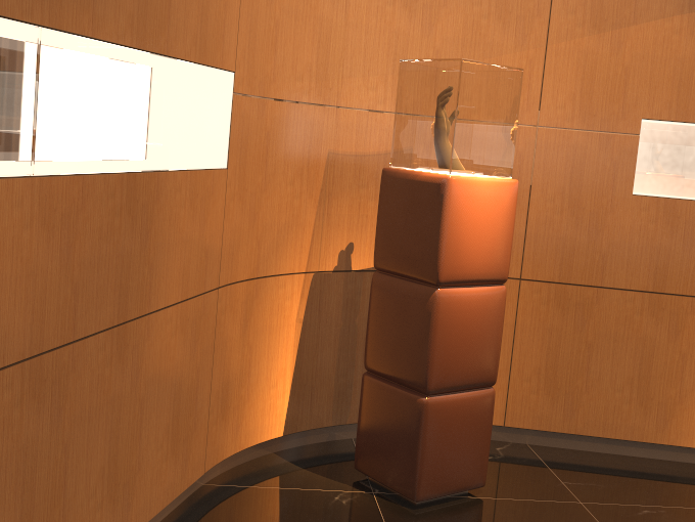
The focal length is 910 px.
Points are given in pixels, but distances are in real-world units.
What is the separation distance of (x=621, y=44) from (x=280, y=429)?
8.79ft

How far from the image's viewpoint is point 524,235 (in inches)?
196

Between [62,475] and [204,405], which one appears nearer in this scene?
[62,475]

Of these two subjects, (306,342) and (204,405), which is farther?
(306,342)

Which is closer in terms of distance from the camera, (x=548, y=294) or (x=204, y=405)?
(x=204, y=405)

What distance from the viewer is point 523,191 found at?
194 inches

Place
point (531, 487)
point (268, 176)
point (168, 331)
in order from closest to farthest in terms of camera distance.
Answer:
point (168, 331) < point (268, 176) < point (531, 487)

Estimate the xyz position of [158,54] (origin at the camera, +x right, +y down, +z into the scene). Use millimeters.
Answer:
(-649, -709, 3076)

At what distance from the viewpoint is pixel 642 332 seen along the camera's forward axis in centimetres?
500

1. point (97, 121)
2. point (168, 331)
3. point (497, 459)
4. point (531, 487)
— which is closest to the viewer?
point (97, 121)

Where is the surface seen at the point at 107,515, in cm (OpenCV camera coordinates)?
(-83, 88, 314)

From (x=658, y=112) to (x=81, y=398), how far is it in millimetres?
3408

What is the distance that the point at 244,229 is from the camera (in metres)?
4.07

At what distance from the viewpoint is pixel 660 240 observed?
492 centimetres

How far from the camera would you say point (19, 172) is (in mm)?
2381

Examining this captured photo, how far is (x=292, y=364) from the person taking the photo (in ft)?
15.0

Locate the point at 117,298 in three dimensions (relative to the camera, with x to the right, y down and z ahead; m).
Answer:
(-0.77, 0.12, 3.00)

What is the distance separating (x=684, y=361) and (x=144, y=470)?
120 inches

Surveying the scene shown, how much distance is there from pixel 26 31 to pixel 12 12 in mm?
78

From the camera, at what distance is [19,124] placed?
2353mm

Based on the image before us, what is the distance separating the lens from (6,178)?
233 centimetres

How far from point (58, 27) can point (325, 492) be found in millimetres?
2535

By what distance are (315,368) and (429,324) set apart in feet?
2.98
